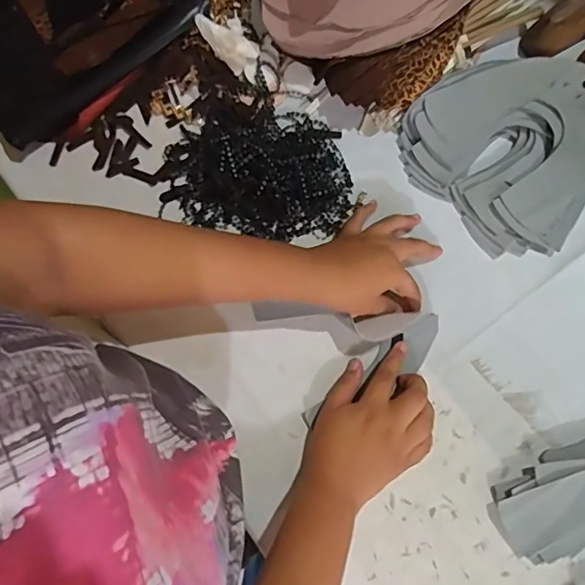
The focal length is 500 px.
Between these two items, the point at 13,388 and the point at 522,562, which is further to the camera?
the point at 522,562

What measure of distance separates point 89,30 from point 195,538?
1.628 ft

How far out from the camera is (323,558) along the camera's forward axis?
0.38m

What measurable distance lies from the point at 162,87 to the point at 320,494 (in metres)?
0.42

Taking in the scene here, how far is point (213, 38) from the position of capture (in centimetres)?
48.3

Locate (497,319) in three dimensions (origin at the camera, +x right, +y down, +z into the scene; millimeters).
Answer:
(197, 24, 490)

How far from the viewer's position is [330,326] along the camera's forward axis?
19.19 inches

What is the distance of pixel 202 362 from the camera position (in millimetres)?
474

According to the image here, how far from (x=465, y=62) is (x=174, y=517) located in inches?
19.69

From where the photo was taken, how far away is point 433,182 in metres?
0.51

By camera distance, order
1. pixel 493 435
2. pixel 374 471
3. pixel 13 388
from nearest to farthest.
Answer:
1. pixel 13 388
2. pixel 374 471
3. pixel 493 435

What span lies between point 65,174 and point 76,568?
1.384 ft

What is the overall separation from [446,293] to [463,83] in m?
0.21

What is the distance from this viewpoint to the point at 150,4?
50.0cm

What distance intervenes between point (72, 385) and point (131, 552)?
0.226ft

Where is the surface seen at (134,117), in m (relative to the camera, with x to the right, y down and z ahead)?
(-0.169, -0.187, 0.516)

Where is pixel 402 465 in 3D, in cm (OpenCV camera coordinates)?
(9.2, 14.4, 44.0)

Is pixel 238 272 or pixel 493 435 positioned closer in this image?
pixel 238 272

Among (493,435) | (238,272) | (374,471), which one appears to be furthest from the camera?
(493,435)

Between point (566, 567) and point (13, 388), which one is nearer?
point (13, 388)

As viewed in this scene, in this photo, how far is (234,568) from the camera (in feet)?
1.11

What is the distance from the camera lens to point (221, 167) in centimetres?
48.5

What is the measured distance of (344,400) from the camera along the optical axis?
45.4cm
